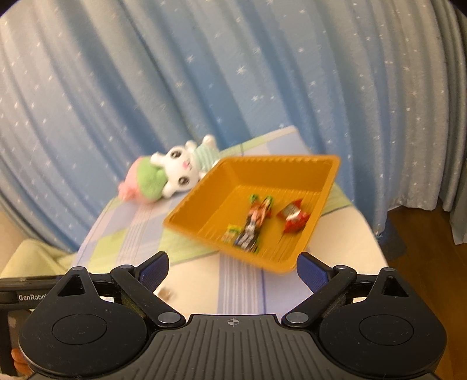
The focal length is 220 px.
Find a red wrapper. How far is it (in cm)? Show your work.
Position in the image: (295, 218)
Edge pixels: (287, 205), (299, 230)
Size in the image = sqrt((299 - 287)^2 + (230 - 205)^2) = 28 px
Physical size ≈ 4.4 cm
Depth = focal length * physical size / size in the image = 220 * 4.4 / 28 = 34.6 cm
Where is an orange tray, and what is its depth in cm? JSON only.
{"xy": [218, 202], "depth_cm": 47.6}
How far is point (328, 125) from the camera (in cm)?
75.2
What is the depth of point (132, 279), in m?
0.08
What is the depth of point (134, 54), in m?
0.51
